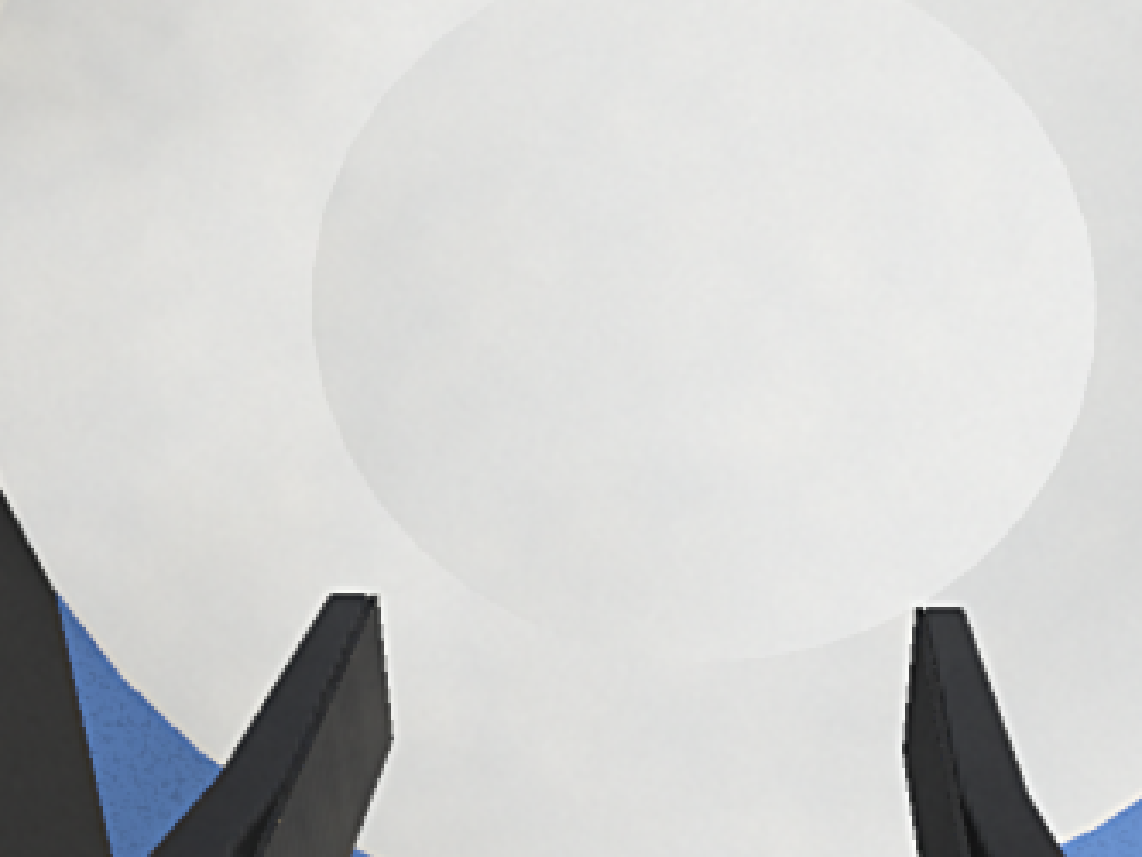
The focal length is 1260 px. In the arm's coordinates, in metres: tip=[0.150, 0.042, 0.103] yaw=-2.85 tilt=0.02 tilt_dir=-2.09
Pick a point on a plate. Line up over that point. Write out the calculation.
Plate: at (697, 231)
Where the gripper would land: (685, 292)
Offset right in the picture ≈ 0.003 m
Offset up in the picture ≈ 0.013 m
Picture right, in the arm's axes = (cos(yaw), sin(yaw)) = (cos(-2.85), sin(-2.85)) = (-0.958, -0.287)
Picture up, in the arm's axes = (-sin(yaw), cos(yaw)) = (0.287, -0.958)
Move = offset right × picture right + offset up × picture up = 0.003 × (-0.958, -0.287) + 0.013 × (0.287, -0.958) = (0.001, -0.013) m
New position = tip + move = (0.150, 0.042) + (0.001, -0.013) = (0.151, 0.029) m
Distance to move = √(0.001² + (-0.013)²) = 0.013 m
Lined up already (within 0.02 m)? 0.013 < 0.02, so yes
